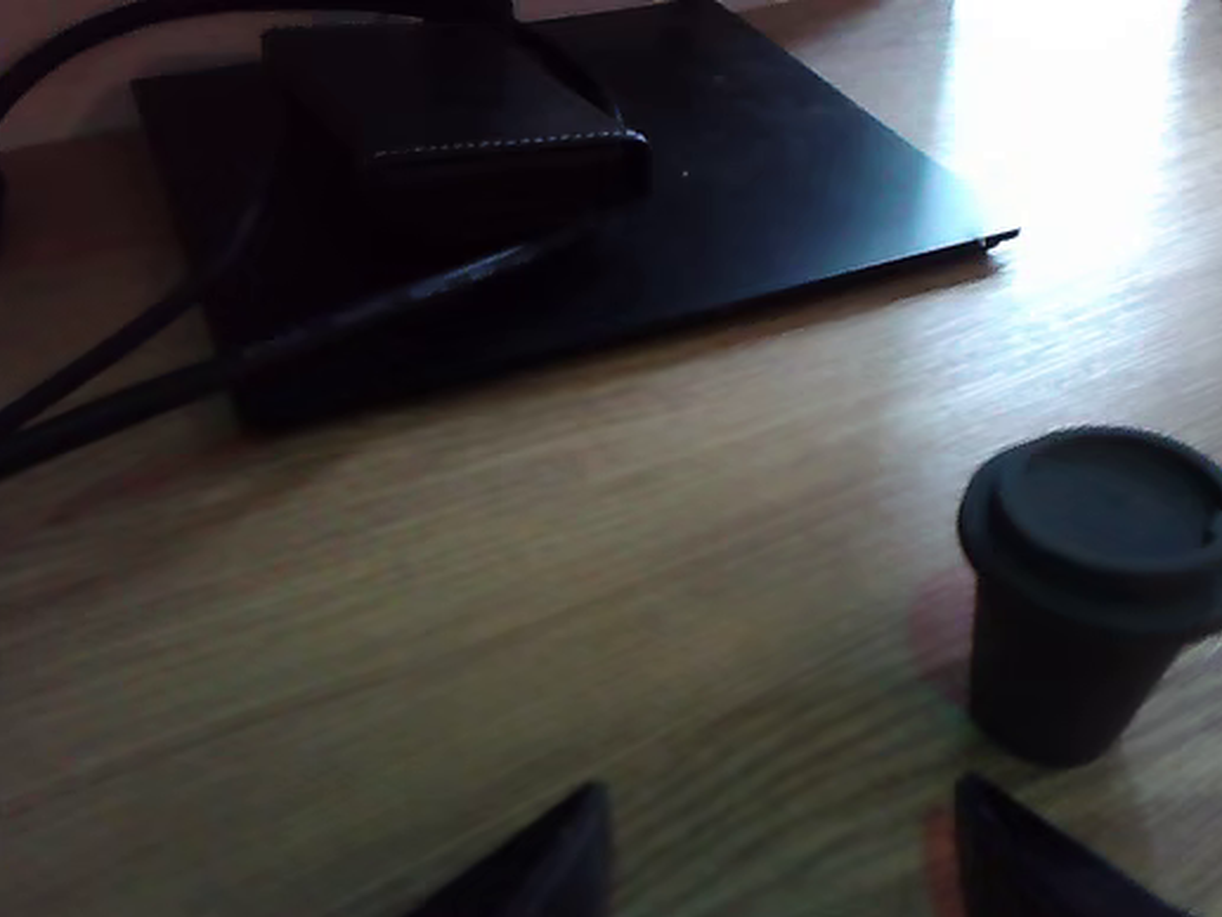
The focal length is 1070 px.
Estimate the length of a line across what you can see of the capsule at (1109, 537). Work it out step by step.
Physical span: about 4.2 cm
Edge pixels: (1103, 425), (1120, 734)
Apparent span = sqrt((1120 - 1103)^2 + (734 - 425)^2) = 309 px
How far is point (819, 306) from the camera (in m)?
0.237
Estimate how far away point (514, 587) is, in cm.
17.3
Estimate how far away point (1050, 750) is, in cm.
14.9
